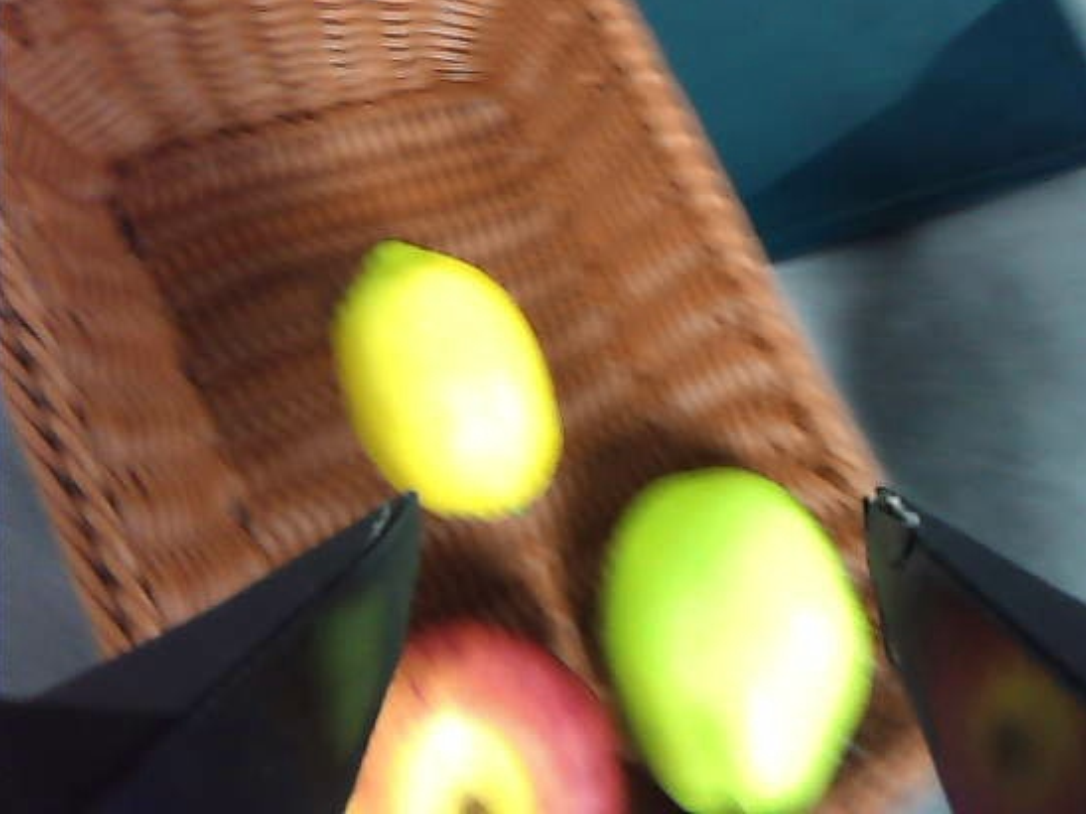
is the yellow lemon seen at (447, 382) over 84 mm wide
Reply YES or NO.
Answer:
NO
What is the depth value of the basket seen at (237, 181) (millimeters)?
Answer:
The camera is 288 mm from the basket seen at (237, 181).
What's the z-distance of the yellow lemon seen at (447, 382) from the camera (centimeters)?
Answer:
Somewhere near 23.6 cm.
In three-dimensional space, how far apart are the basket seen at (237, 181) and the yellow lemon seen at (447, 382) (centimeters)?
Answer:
I get 11.2 cm.
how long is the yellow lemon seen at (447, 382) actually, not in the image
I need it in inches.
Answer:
Roughly 3.2 in at its longest.
